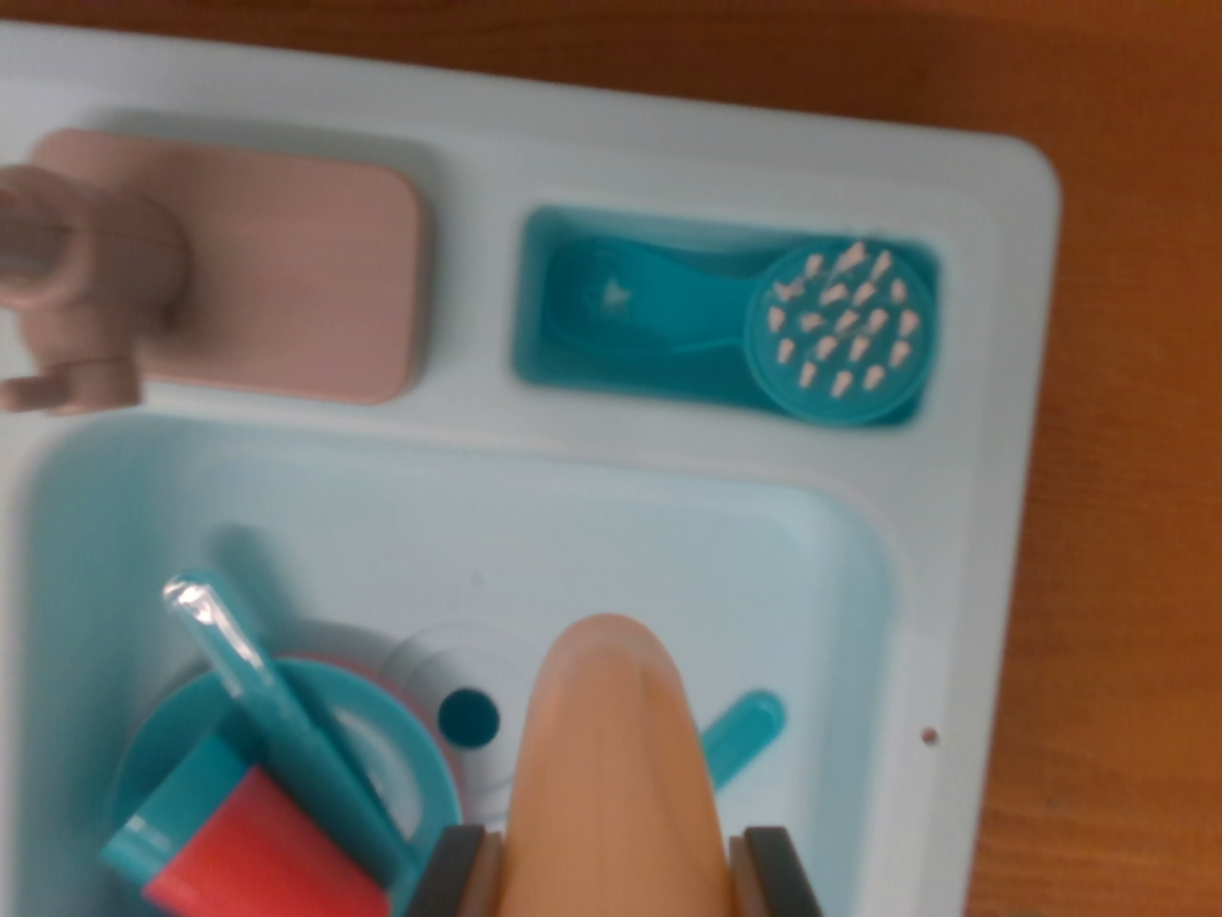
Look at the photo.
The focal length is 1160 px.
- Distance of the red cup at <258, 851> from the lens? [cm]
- About 29.8 cm.
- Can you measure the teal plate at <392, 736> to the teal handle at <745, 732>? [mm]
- About 97 mm.
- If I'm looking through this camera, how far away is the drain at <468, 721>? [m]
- About 0.335 m.
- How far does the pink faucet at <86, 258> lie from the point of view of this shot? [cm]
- About 20.3 cm.
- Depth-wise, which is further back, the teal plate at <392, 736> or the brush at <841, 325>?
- The teal plate.
